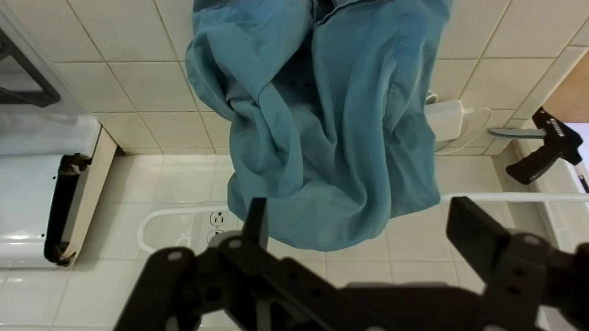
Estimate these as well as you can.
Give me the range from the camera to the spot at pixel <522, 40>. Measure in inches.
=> Approximately 18.5 inches.
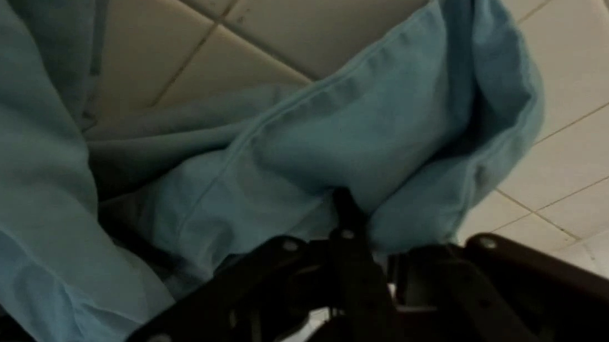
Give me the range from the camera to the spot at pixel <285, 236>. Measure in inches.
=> Approximately 4.8 inches.
